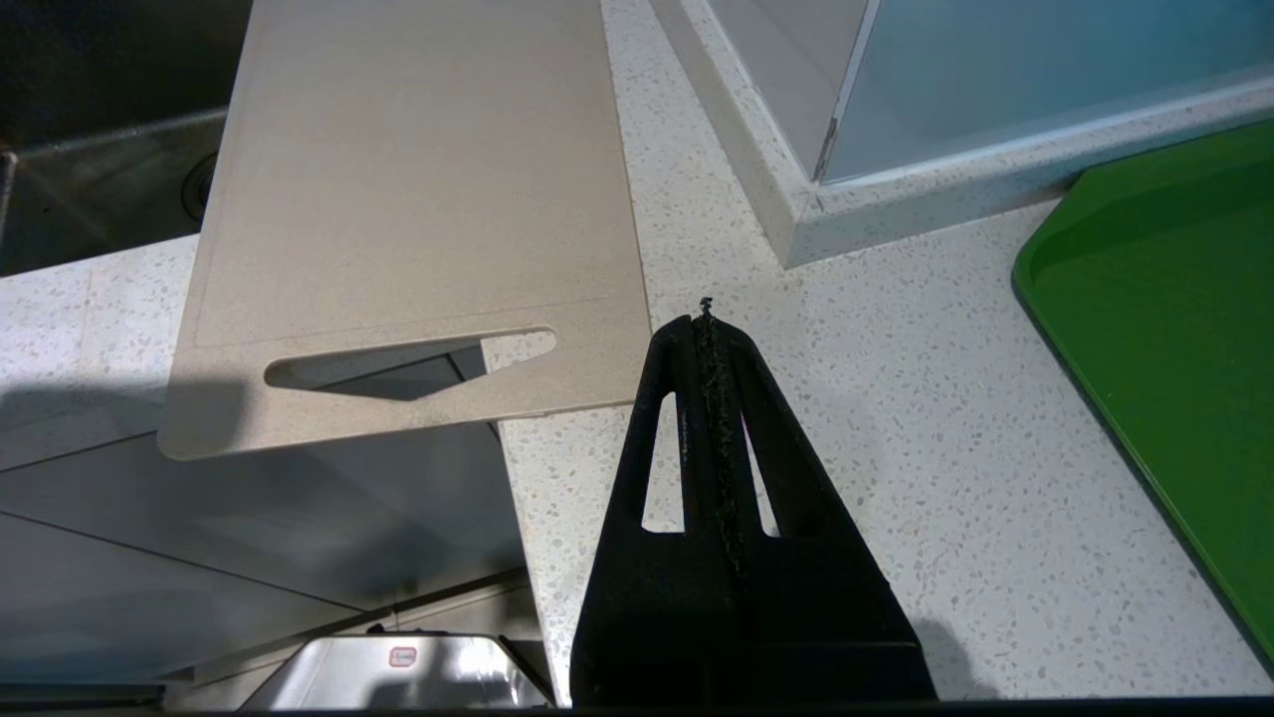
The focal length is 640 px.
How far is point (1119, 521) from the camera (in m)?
0.29
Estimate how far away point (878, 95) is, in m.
0.28
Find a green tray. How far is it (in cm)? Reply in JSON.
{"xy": [1143, 272], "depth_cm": 35.2}
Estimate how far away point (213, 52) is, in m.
0.69
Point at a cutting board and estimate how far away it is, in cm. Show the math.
Position in the image: (418, 222)
Endpoints: (203, 231), (626, 179)
Apparent size = √((626 − 203)² + (231 − 179)²) = 426 px
Actual size ≈ 25.4 cm
Depth = focal length × actual size / apparent size = 640 × 25.4 / 426 = 38.2 cm
